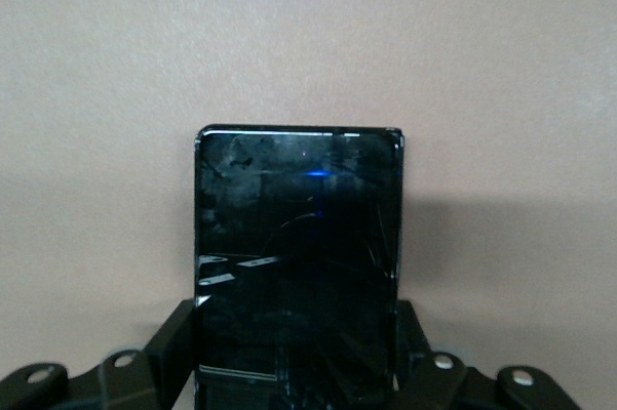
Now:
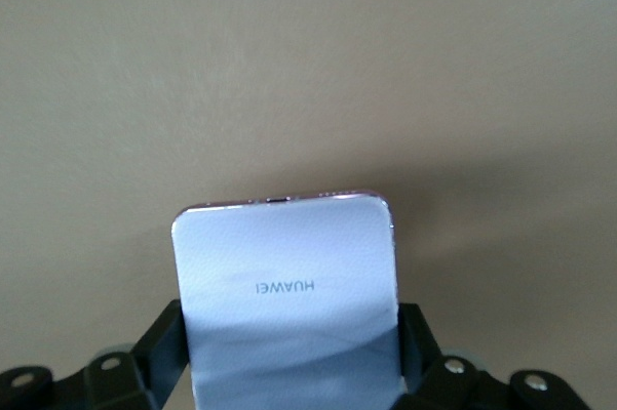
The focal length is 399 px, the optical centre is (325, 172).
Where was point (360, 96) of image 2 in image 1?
[418, 26]
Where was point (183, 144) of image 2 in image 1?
[180, 14]
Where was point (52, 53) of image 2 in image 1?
out of view
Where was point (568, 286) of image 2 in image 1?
[597, 348]
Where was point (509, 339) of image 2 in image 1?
hidden
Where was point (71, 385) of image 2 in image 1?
on the gripper
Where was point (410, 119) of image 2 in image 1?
[469, 74]
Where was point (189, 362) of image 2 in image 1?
on the gripper
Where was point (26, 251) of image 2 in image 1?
out of view
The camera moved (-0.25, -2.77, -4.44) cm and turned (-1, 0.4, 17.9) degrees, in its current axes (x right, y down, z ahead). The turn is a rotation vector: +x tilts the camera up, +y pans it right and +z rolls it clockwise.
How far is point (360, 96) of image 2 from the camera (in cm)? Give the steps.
In image 1: (418, 26)
Lens distortion: small
Corrected for the turn = (418, 26) rotated by (1, -0.4, -17.9) degrees = (365, -3)
Parallax in y = -3 - 96 = -99 px
Pixels from centre = -3 - 172 = -175 px
Depth = (focal length × move down - pixels from centre × move ahead) / parallax = (399 × (-2.77) - (-175) × (-4.44)) / (-99) = (-1105.23 - 777) / (-99) = -1882.23 / (-99) = 19.0 cm
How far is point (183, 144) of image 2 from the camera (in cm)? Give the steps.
In image 1: (180, 14)
Lens distortion: small
Corrected for the turn = (180, 14) rotated by (1, -0.4, -17.9) degrees = (133, 59)
Parallax in y = 59 - 144 = -85 px
Pixels from centre = 59 - 172 = -113 px
Depth = (focal length × move down - pixels from centre × move ahead) / parallax = (399 × (-2.77) - (-113) × (-4.44)) / (-85) = (-1105.23 - 501.72) / (-85) = -1606.95 / (-85) = 18.9 cm
